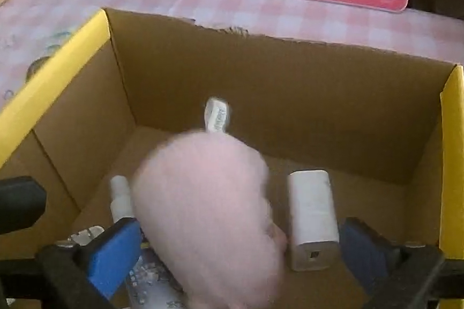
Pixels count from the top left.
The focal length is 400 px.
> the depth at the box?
16.9 cm
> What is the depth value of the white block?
22.7 cm
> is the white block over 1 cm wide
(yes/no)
yes
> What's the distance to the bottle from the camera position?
21.7 cm
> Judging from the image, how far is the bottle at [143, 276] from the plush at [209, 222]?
5.7 cm
